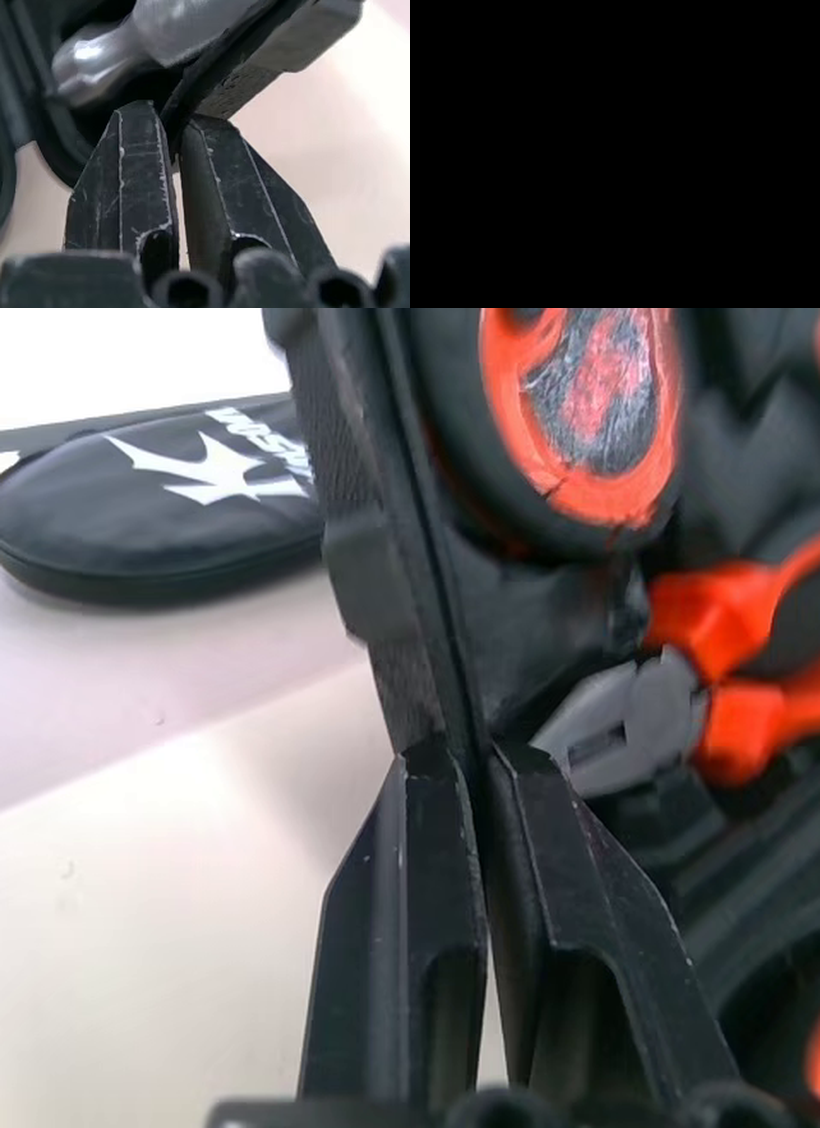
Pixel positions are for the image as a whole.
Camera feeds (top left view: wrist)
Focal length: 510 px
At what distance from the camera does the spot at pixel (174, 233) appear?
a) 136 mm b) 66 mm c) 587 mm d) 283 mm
b) 66 mm
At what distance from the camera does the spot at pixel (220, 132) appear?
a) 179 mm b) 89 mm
b) 89 mm
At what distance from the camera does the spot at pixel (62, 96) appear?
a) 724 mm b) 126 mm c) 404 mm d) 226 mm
b) 126 mm
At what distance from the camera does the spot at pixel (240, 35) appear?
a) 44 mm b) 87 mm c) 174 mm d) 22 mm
b) 87 mm
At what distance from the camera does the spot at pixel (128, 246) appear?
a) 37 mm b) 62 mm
b) 62 mm
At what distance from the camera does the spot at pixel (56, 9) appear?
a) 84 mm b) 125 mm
b) 125 mm
